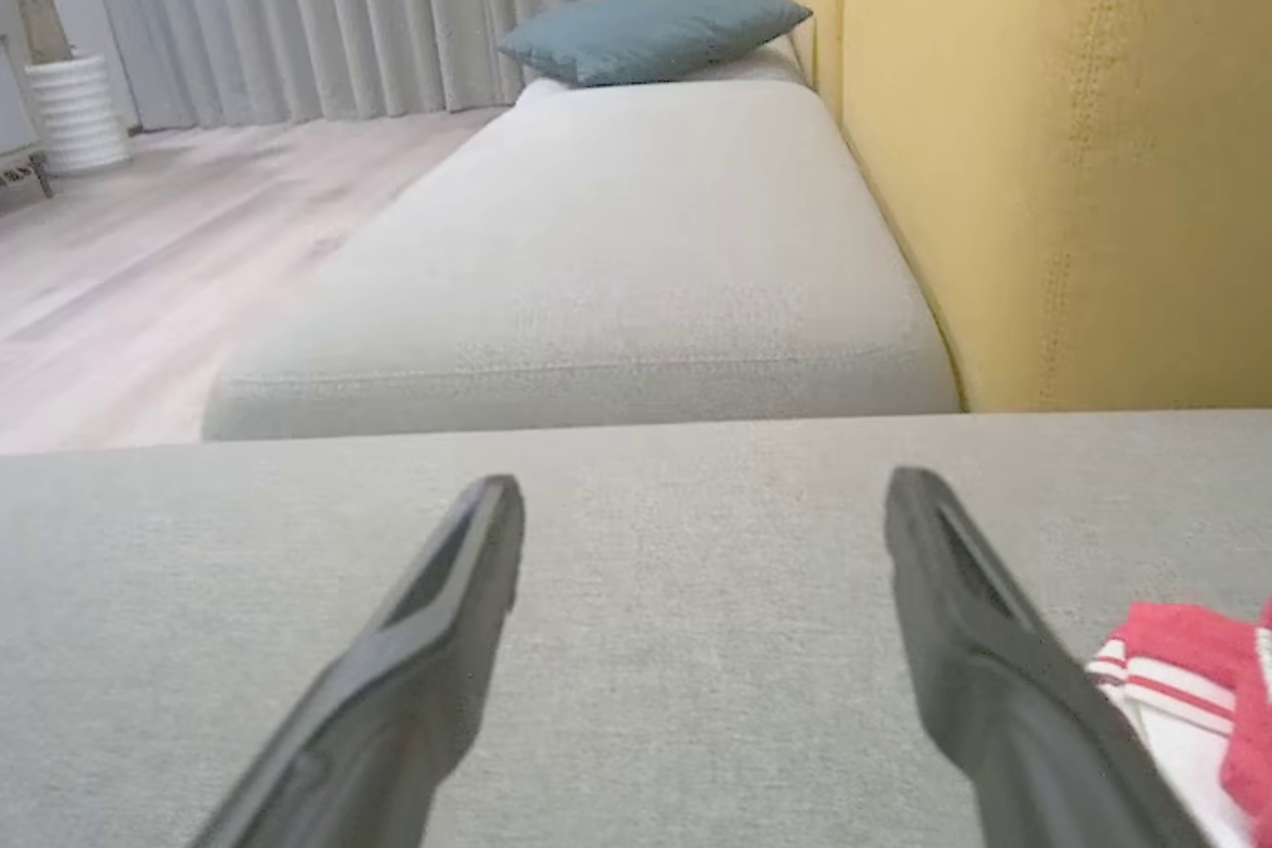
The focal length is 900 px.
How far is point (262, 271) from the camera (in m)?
1.957
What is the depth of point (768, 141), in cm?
108.2
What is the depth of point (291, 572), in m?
0.350
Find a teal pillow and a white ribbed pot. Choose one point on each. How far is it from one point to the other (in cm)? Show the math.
Teal pillow: pixel (684, 24), depth ≈ 162.4 cm
White ribbed pot: pixel (83, 134), depth ≈ 300.3 cm
Gap across the image ≈ 206.3 cm
Depth gap = 300.3 - 162.4 = 137.9 cm
Straight-line distance = √(gap across the image² + depth gap²) = √(206.3² + 137.9²) = 248.1 cm
